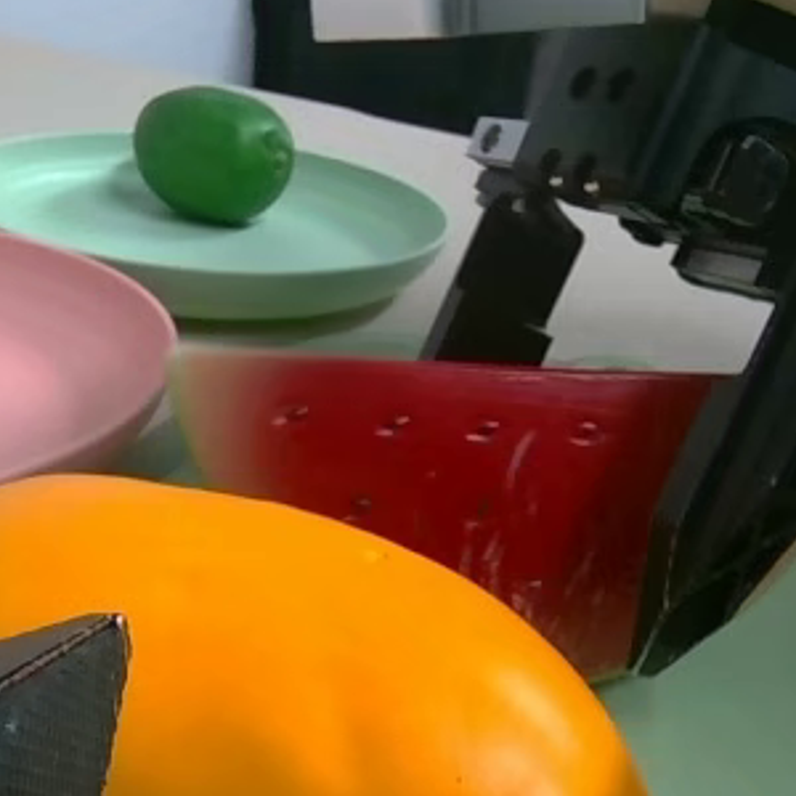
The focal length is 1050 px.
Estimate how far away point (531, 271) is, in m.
0.229
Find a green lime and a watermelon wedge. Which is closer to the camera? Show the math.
Green lime: at (213, 152), depth ≈ 39.8 cm
Watermelon wedge: at (518, 473), depth ≈ 17.9 cm
Comparison: 17.9 < 39.8
Closer to the camera: watermelon wedge
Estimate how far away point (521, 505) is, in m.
0.179
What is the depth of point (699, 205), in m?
0.163
